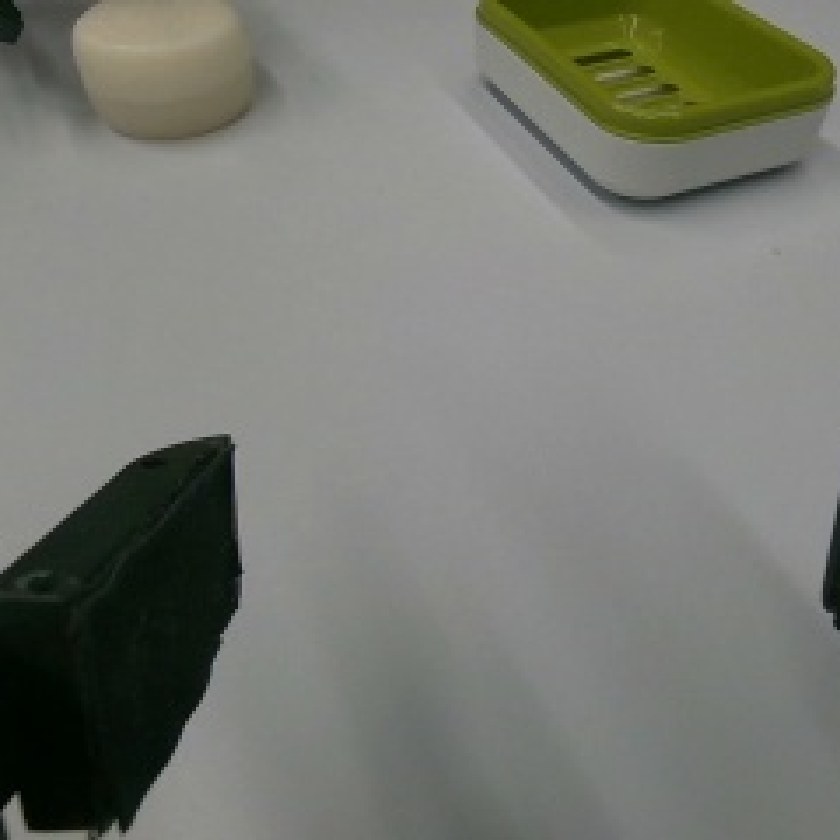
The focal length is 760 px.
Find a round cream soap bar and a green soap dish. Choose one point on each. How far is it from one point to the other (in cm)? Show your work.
Round cream soap bar: at (162, 50), depth ≈ 27.6 cm
Green soap dish: at (652, 113), depth ≈ 24.1 cm
Gap across the image ≈ 17.3 cm
Depth gap = 27.6 − 24.1 = 3.5 cm
Distance = √(gap across the image² + depth gap²) = √(17.3² + 3.5²) = 17.7 cm
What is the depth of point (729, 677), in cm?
15.7
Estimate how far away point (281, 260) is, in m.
0.25
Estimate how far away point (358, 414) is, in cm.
20.3
